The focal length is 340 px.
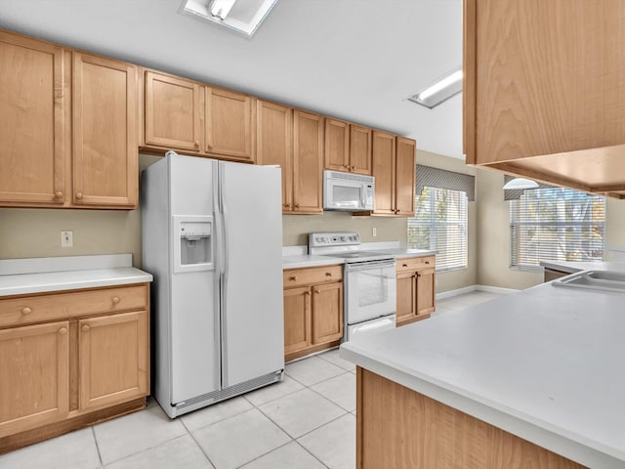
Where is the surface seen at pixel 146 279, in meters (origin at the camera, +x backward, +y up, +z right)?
(-2.24, -0.30, -1.09)

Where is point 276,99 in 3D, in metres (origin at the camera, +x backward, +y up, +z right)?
(-3.21, 1.27, -0.34)

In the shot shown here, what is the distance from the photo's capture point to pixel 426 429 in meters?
0.77

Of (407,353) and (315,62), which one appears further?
(315,62)

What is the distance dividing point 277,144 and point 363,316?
1892mm

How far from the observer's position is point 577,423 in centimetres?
54

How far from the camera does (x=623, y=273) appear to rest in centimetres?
207

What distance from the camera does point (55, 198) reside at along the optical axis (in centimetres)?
217

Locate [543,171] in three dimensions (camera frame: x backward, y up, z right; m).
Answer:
(-0.94, 0.17, 0.63)

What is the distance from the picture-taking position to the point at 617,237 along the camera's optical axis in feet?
15.2

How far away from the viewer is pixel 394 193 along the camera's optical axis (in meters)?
4.27

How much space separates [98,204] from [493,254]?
596 cm

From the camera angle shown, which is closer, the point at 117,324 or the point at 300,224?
the point at 117,324

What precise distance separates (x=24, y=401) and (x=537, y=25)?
8.83 feet

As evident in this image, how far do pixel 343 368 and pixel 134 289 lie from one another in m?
1.79

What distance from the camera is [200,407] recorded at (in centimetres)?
230

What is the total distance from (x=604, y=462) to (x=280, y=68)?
2885 millimetres

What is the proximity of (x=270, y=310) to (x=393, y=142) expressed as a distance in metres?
2.71

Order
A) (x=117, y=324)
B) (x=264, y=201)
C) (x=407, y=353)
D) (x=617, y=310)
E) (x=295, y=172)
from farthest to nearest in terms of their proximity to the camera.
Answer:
(x=295, y=172) > (x=264, y=201) > (x=117, y=324) > (x=617, y=310) > (x=407, y=353)

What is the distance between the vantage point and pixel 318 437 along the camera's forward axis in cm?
200

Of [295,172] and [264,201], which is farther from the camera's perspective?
[295,172]

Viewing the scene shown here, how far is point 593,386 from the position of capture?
2.14 ft

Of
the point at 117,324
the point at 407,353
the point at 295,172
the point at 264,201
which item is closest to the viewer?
the point at 407,353
